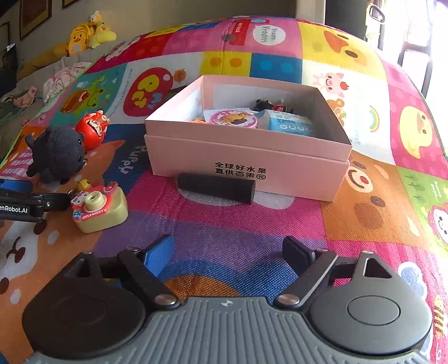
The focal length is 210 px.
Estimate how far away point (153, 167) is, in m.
0.216
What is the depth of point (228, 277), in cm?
13.9
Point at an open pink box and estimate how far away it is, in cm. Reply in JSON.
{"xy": [246, 151], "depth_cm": 18.1}
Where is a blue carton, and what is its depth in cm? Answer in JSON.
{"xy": [288, 123], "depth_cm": 22.7}
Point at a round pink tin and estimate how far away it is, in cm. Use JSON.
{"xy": [233, 119], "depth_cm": 23.3}
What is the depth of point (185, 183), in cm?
20.2
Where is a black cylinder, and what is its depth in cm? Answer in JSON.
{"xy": [217, 188], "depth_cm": 19.2}
